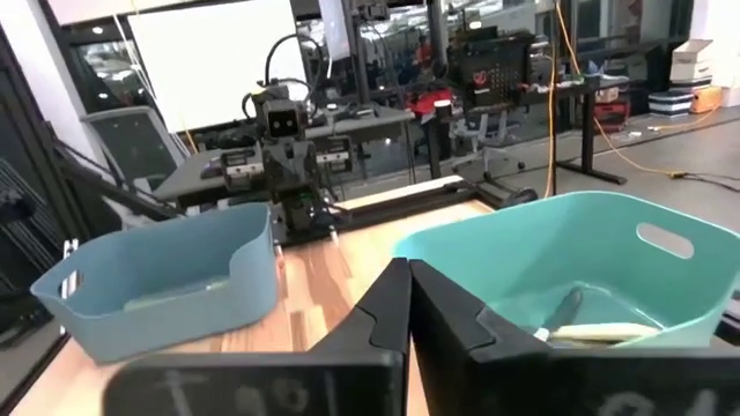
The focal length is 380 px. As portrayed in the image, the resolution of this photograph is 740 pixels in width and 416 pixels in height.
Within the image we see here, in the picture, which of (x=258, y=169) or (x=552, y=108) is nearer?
(x=258, y=169)

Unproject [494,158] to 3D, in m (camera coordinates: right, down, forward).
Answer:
(1.114, -0.463, 3.569)

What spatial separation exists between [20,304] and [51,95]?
1473mm

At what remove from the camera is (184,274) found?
0.621m

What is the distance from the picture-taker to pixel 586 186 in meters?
2.943

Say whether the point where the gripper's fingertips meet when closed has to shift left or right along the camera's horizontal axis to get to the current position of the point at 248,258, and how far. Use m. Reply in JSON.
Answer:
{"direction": "left", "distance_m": 0.170}

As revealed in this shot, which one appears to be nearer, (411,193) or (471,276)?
(471,276)

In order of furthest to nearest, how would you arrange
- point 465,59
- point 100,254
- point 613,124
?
point 613,124, point 465,59, point 100,254

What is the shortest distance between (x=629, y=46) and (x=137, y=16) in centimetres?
502.9

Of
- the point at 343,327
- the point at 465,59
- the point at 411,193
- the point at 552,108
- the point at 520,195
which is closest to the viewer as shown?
the point at 343,327

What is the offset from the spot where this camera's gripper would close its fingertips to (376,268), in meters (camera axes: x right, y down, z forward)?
(-0.012, 0.080, 0.493)

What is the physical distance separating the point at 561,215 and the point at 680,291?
0.445 ft

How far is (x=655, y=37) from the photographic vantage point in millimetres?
4418

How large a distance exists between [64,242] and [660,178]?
3560 millimetres

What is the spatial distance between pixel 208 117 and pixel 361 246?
2771 millimetres

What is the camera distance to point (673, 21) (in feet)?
14.373

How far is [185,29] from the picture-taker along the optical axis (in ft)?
9.081

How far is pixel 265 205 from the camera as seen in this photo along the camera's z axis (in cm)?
60.6

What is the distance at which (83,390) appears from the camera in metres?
0.437

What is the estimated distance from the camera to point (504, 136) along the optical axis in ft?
11.634

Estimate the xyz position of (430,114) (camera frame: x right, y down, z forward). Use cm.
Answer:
(35.7, -62.0, 251.1)

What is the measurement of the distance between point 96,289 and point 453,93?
2.383 meters

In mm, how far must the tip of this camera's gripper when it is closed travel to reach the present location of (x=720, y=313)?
324

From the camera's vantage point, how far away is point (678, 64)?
14.201 feet

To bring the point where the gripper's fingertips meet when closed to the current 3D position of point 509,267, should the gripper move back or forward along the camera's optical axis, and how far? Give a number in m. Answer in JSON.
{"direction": "forward", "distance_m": 0.349}

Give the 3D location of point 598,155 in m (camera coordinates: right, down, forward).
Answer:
(2.141, -0.504, 3.608)
